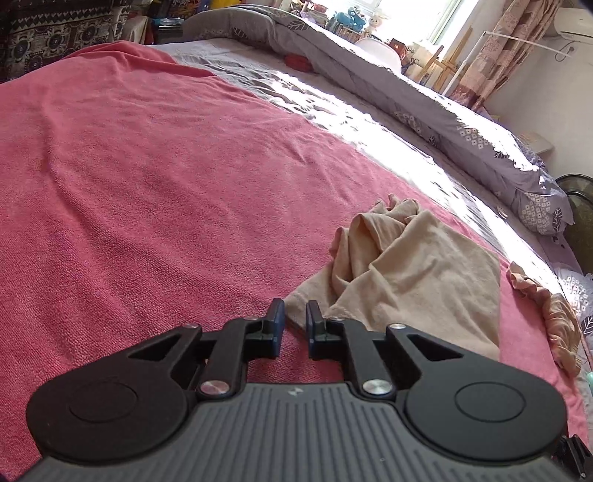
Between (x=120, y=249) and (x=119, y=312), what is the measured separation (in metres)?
0.04

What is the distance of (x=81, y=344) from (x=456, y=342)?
0.879ft

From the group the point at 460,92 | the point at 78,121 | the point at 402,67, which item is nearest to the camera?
the point at 78,121

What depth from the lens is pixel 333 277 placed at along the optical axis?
19.8 centimetres

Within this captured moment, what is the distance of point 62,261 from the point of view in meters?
0.12

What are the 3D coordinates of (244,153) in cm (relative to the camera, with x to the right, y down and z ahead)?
(-5.8, -9.7, 29.0)

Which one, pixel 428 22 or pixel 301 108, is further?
pixel 428 22

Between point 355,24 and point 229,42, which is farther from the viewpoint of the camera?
point 355,24

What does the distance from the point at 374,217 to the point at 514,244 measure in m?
0.71

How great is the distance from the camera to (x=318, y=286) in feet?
0.63

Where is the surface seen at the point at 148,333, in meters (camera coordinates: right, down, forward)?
(-0.077, 0.047, 0.122)

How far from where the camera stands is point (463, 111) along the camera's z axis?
0.93 m

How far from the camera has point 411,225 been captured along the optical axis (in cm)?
25.9

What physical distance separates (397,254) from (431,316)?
6.4 centimetres

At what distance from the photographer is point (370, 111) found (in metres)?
0.80

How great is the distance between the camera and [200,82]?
393 mm

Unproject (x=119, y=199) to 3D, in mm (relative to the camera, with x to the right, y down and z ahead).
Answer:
(-129, -31, 169)

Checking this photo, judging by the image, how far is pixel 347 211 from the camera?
303 mm

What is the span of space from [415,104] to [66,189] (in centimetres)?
102.8

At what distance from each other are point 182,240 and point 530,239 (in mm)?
1191

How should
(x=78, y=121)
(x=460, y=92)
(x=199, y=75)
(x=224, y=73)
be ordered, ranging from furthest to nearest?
(x=460, y=92) → (x=224, y=73) → (x=199, y=75) → (x=78, y=121)

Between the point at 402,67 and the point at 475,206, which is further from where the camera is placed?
the point at 402,67

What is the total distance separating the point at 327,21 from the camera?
6.953 ft
